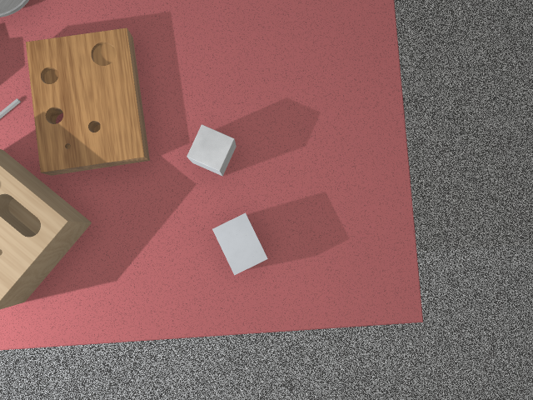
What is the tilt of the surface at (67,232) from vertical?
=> ~0°
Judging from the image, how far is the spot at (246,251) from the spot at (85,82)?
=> ~363 mm
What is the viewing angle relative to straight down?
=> ~5°
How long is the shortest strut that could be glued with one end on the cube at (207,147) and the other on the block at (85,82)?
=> ~69 mm
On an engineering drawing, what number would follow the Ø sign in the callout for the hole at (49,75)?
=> ~28 mm
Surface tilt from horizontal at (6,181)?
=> ~0°
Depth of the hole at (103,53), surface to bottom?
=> ~7 mm
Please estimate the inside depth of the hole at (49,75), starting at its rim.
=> ~10 mm
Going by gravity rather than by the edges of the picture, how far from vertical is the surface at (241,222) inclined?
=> ~90°
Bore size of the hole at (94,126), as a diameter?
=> ~19 mm
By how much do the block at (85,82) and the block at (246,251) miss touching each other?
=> ~154 mm
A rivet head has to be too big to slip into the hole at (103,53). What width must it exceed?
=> ~39 mm
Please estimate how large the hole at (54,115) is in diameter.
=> ~27 mm
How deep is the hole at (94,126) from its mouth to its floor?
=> ~22 mm
